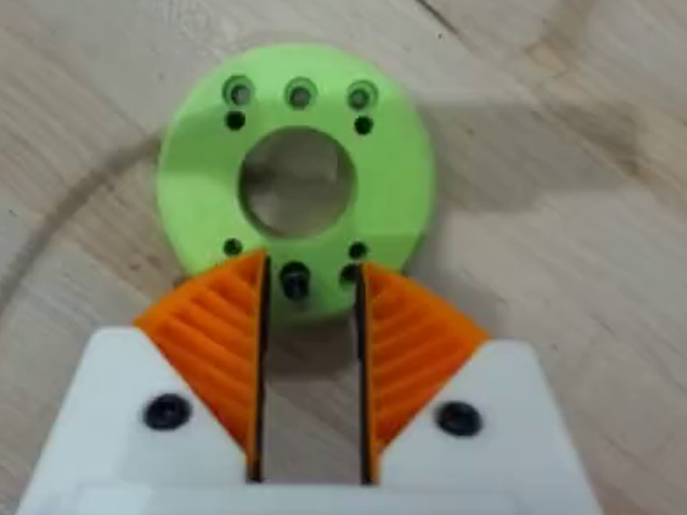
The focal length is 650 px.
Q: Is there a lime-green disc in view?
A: yes
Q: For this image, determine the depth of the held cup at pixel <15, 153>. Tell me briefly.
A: I can't see the held cup here.
